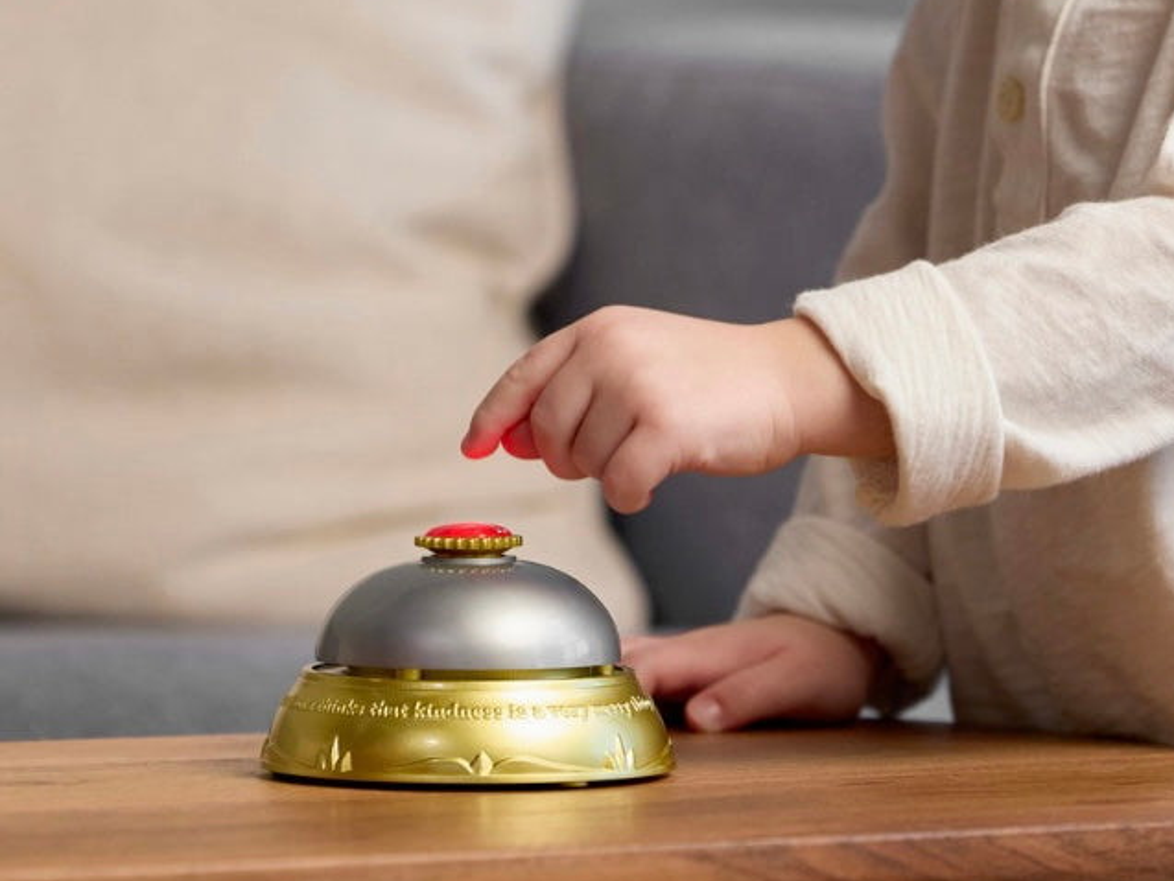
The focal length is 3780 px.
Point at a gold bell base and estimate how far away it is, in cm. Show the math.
Position in the image: (469, 728)
Edges: (273, 728), (664, 728)
Apparent size = 664 - 273 = 391 px
True size: about 9.2 cm
Distance from the camera = focal length * true size / apparent size = 3780 * 9.2 / 391 = 88.9 cm
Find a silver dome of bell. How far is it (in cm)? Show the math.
Position in the image: (470, 614)
Edges: (330, 614), (610, 618)
Apparent size = sqrt((610 - 330)^2 + (618 - 614)^2) = 280 px
True size: about 6.8 cm
Distance from the camera = focal length * true size / apparent size = 3780 * 6.8 / 280 = 91.8 cm
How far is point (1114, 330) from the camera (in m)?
0.941
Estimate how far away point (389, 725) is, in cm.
89.0
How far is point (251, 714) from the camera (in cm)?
132.8
